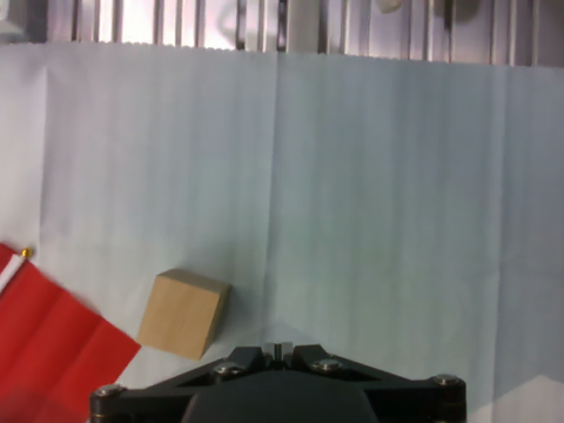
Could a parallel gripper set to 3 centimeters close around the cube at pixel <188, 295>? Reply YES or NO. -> NO
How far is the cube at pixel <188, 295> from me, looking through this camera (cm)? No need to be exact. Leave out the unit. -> 45
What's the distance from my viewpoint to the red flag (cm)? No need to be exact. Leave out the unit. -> 51
